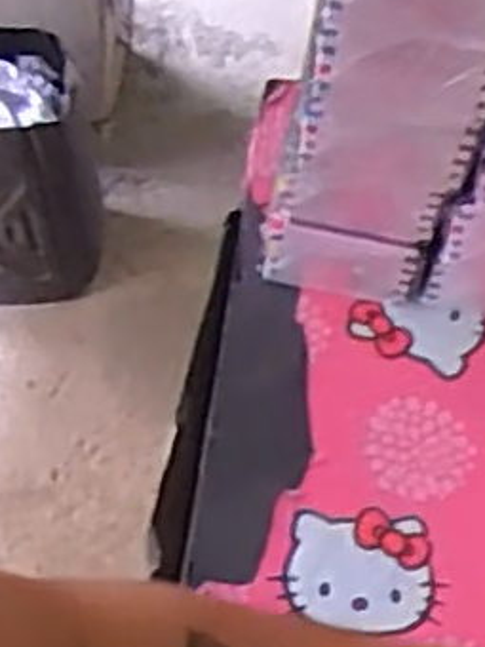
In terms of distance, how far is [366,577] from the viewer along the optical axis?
65.6 centimetres

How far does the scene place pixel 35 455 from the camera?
1764mm

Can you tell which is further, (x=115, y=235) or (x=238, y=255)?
(x=115, y=235)

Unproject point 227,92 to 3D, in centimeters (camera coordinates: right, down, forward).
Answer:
(-2.9, -42.9, 228.8)

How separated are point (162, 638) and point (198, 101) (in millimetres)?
1805

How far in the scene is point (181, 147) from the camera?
2.074 meters

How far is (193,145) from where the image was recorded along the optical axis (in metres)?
2.080

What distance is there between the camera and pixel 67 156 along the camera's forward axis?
162.7 cm

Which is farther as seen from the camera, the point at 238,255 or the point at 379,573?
the point at 238,255

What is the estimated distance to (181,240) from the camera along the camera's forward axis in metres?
1.994

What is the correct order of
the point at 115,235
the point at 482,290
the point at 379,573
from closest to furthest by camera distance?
the point at 379,573 < the point at 482,290 < the point at 115,235

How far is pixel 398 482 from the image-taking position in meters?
0.692

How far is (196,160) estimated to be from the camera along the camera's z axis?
6.763ft

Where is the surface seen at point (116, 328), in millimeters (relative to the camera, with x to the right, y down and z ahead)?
(-194, 8, 1877)

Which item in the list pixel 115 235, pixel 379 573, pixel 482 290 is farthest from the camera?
pixel 115 235

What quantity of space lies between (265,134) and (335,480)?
28.9cm

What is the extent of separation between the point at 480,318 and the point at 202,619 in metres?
0.373

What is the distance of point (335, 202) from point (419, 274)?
7.4 centimetres

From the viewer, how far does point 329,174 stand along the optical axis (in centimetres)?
69.0

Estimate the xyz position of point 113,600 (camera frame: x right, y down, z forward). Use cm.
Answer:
(-4.7, 10.0, 43.4)

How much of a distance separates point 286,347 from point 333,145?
0.444 feet

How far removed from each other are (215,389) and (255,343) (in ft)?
0.140
